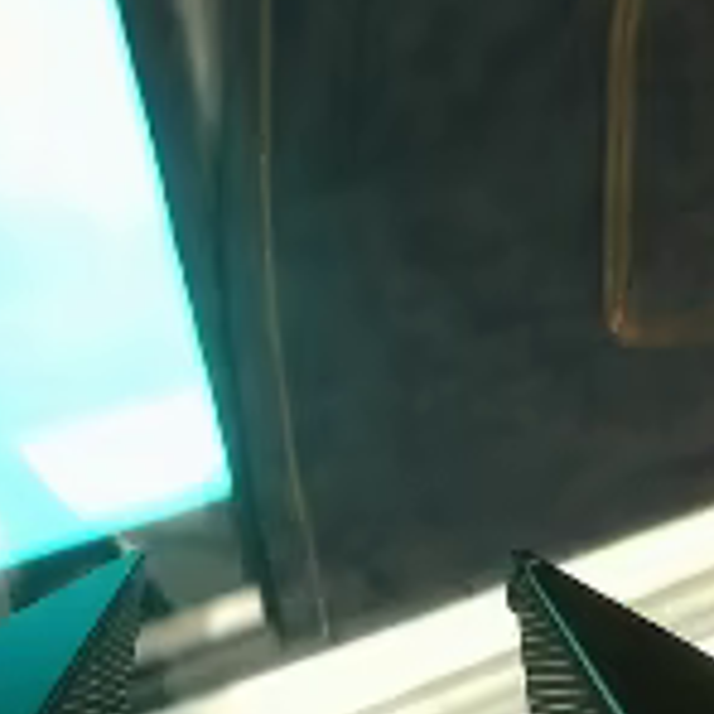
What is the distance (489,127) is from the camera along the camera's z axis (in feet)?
1.189

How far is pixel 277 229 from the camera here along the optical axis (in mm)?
347

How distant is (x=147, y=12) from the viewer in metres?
0.317

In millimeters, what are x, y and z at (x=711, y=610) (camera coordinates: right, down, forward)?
(135, 97, 449)

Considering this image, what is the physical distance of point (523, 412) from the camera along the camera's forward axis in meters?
0.396

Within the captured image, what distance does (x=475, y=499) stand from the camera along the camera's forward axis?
39.8cm

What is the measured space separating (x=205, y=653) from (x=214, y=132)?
16.9 cm

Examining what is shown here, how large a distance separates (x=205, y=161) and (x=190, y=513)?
110 millimetres

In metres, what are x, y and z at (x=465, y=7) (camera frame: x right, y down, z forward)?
(0.032, -0.104, 0.348)

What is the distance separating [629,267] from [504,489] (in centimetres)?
8.6

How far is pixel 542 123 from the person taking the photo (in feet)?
1.208

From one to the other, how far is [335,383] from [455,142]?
8.3 centimetres

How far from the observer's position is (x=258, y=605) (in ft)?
1.249

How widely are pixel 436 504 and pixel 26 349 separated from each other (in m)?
0.146

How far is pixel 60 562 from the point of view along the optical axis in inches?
13.94

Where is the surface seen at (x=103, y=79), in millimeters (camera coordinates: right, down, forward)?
(-70, -77, 319)

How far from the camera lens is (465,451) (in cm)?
39.2

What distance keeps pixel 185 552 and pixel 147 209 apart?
110mm
